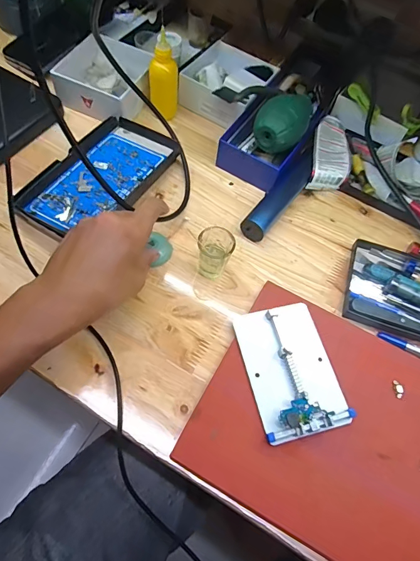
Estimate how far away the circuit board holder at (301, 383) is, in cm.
34.5
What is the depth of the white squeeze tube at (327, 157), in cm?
48.6
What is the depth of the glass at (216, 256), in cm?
39.1
